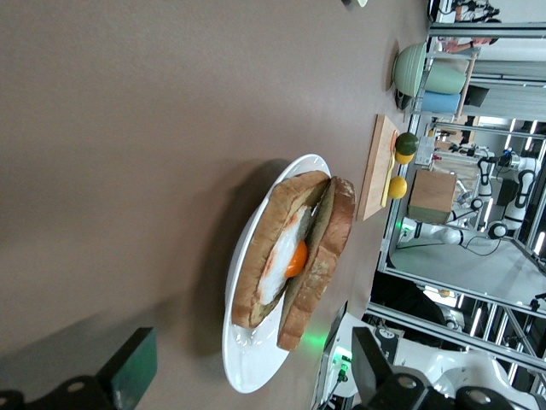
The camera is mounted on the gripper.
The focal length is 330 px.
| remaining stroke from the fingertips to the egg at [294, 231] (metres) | 0.10 |
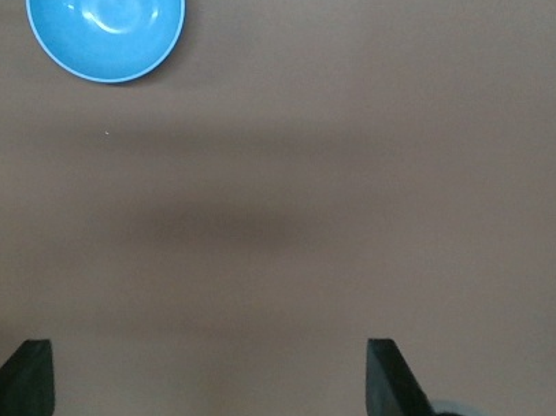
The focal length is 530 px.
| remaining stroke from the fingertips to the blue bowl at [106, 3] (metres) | 0.34 |
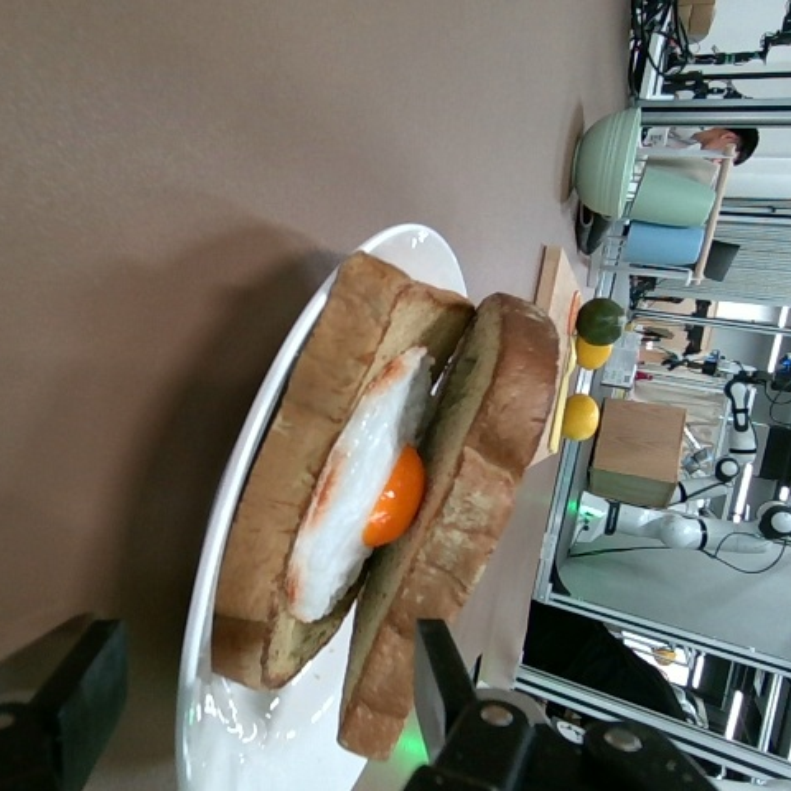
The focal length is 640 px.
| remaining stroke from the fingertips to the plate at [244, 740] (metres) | 0.03 |
